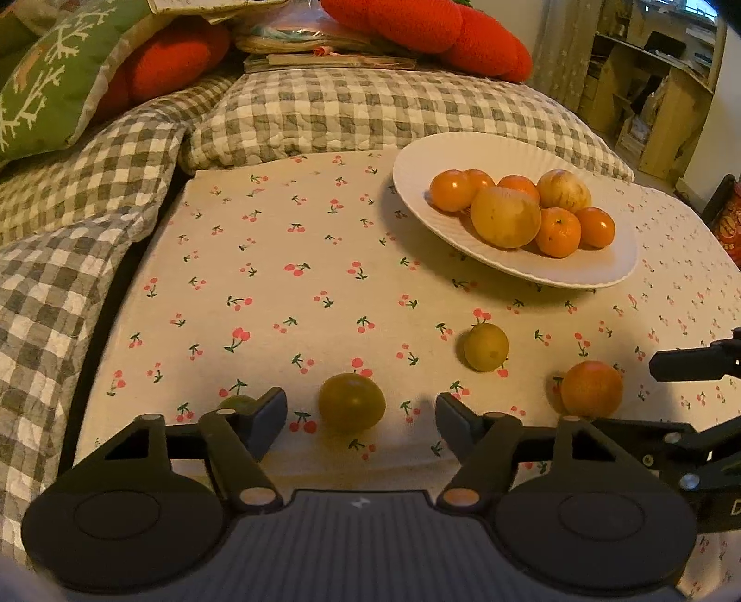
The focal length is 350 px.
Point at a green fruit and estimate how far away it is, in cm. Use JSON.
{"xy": [485, 346], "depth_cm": 17.7}
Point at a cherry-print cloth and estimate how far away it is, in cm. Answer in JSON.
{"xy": [294, 272], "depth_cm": 23.3}
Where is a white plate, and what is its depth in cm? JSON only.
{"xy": [500, 155], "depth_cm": 29.3}
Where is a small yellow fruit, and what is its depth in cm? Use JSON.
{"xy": [505, 218], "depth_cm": 20.2}
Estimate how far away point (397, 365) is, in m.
0.191
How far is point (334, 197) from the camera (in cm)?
28.7
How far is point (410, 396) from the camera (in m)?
0.179
